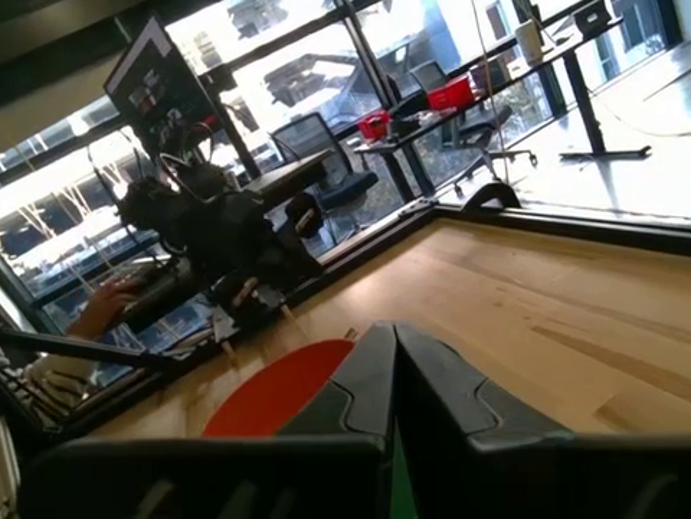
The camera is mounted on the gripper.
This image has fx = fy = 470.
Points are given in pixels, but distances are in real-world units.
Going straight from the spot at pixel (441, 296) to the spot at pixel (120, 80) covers 1.30 m.
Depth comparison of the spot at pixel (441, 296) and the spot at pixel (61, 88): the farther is the spot at pixel (61, 88).
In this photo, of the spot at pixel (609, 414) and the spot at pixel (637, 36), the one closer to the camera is the spot at pixel (609, 414).
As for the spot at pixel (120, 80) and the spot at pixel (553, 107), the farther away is the spot at pixel (553, 107).
